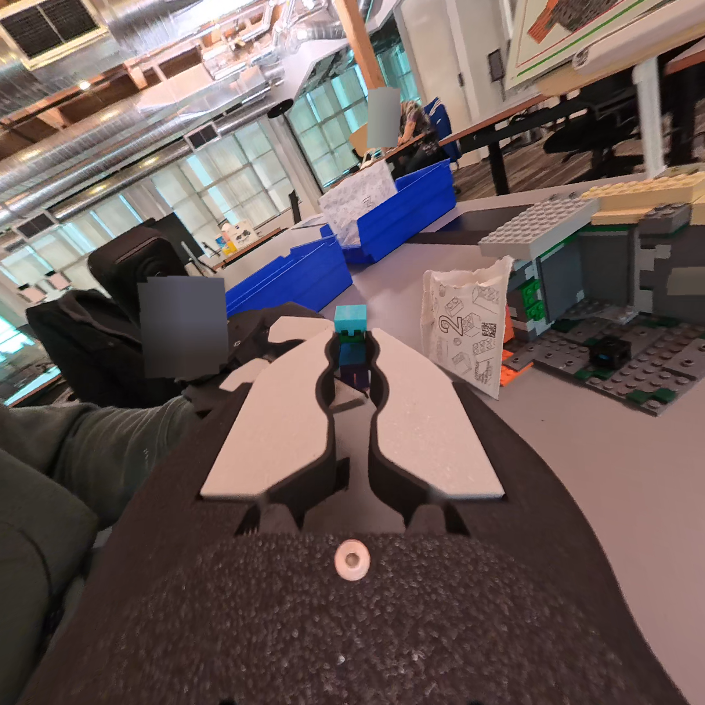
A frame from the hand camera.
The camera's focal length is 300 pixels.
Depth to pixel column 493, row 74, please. about 397.5 centimeters
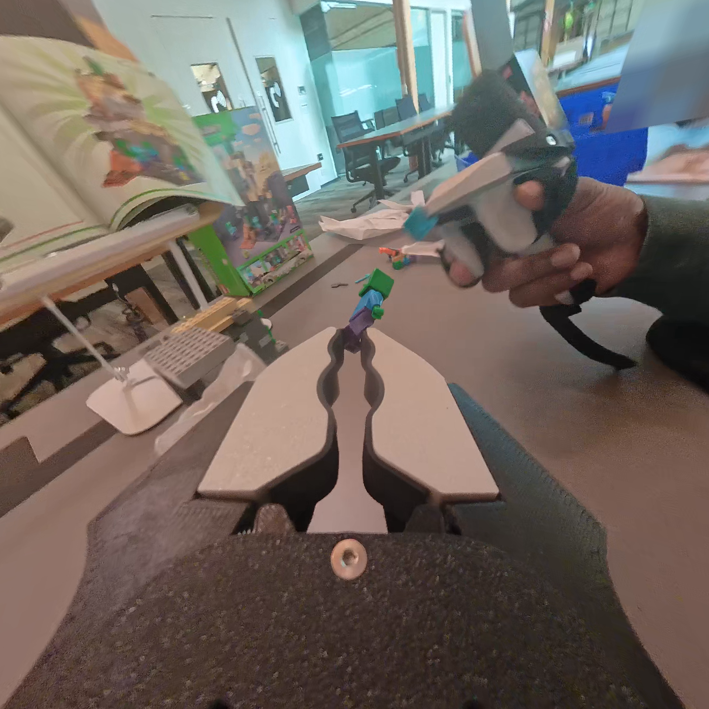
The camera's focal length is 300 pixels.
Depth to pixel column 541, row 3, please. about 448.2 centimeters
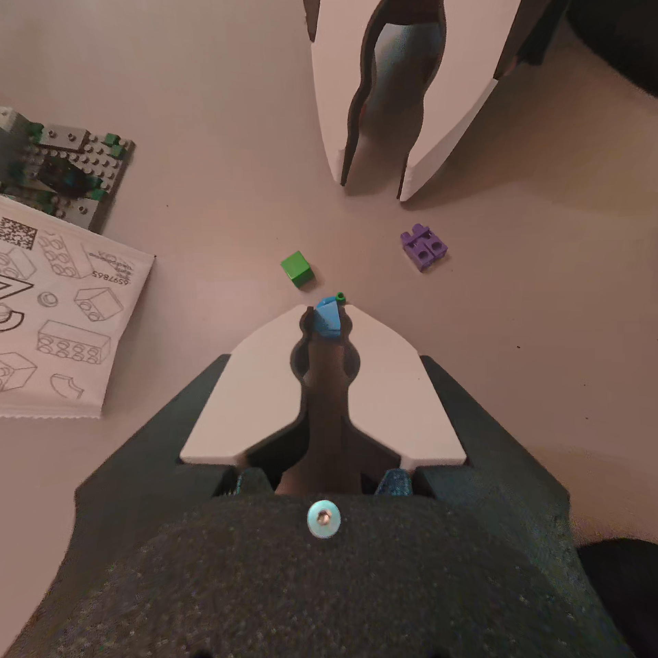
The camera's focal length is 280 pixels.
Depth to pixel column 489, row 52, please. about 10.2 centimeters
